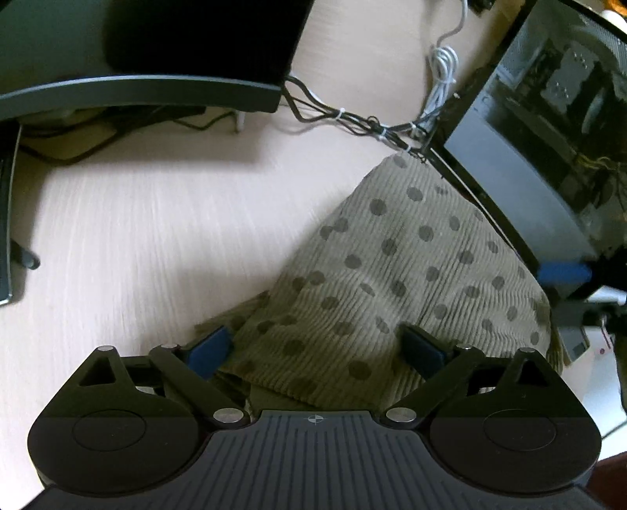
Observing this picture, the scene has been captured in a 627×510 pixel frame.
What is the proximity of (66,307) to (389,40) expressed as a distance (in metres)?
0.487

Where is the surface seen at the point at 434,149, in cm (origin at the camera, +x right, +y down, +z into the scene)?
(21.0, -19.8, 46.6)

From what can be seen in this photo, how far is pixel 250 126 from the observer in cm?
31.8

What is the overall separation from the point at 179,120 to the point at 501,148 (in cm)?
44.3

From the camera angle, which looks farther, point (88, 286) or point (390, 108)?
point (390, 108)

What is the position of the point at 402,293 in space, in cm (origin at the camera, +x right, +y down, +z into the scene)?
(4.3, 1.6, 14.3)

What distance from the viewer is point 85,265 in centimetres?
14.7

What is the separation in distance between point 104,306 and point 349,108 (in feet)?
1.382

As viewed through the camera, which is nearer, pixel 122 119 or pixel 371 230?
pixel 371 230

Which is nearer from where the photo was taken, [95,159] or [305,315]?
[305,315]

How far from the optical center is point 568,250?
0.289 meters

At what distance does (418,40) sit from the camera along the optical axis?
34.5 centimetres

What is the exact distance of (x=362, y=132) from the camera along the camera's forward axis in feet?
1.391

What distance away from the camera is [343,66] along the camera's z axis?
35.3cm

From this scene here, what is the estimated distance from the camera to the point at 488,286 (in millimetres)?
144

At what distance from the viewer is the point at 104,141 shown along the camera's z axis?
214mm

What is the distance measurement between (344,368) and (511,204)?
39.2 cm
